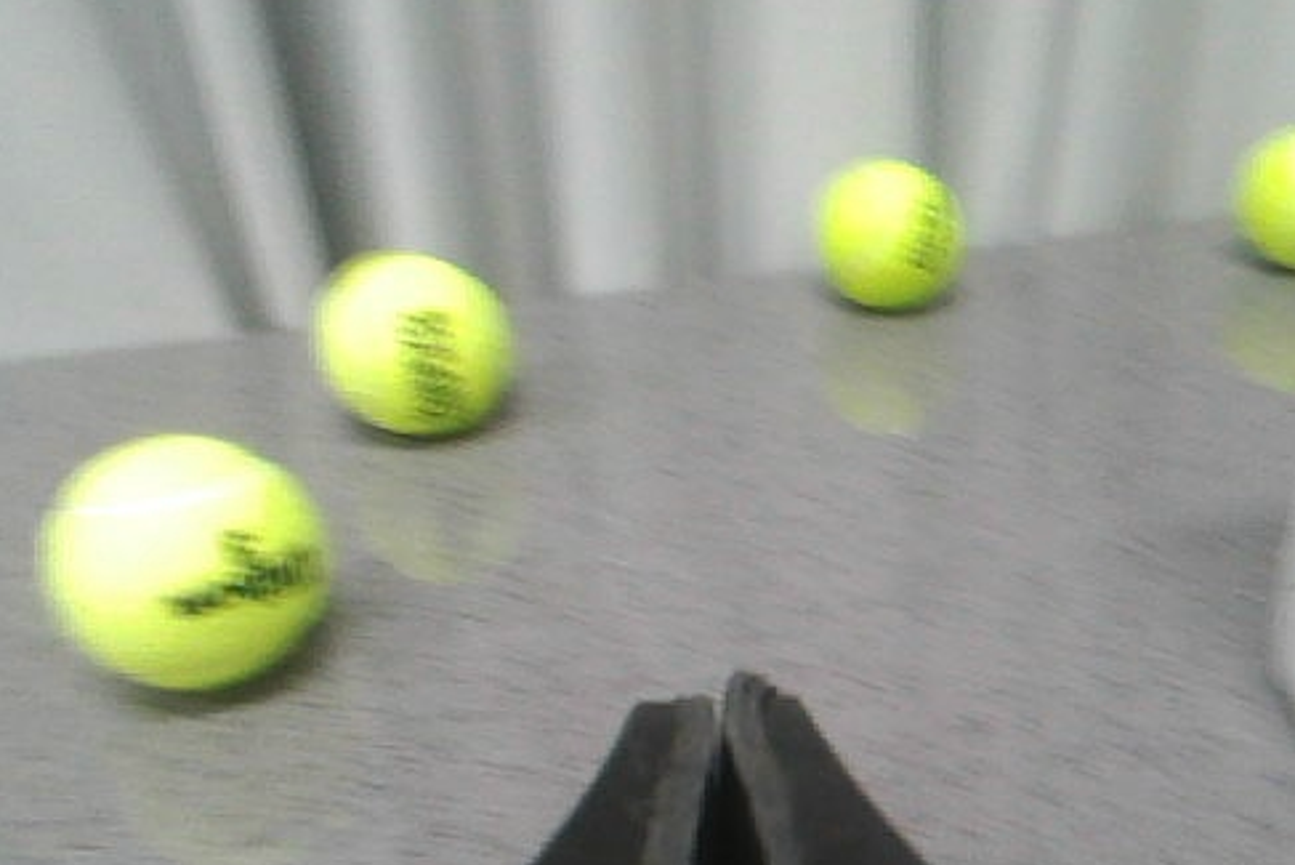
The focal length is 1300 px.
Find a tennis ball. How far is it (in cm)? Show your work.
Position in the image: (184, 552)
Edges: (184, 435), (184, 688)
Span in pixels = 688 − 435 = 253 px
Actual span ≈ 6.7 cm
Depth = focal length × actual span / span in pixels = 1300 × 6.7 / 253 = 34.4 cm
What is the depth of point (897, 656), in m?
0.37
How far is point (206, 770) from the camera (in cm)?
33.7
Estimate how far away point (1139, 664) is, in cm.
36.3
